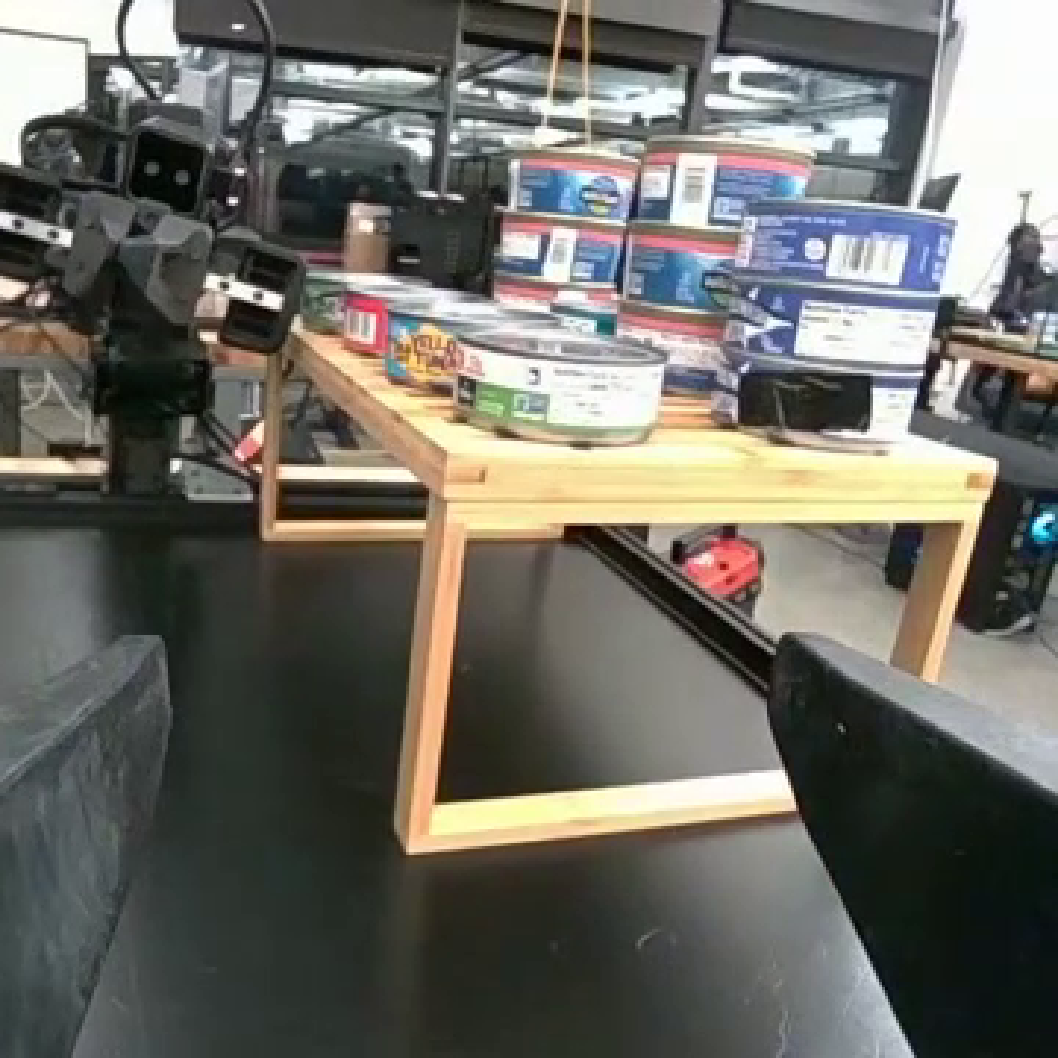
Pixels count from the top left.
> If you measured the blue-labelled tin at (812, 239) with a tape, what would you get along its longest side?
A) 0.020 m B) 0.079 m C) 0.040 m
B
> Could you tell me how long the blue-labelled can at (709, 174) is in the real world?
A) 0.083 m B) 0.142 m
A
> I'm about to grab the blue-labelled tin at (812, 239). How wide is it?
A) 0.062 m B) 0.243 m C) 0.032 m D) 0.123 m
C
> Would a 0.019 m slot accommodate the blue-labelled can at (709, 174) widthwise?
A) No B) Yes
A
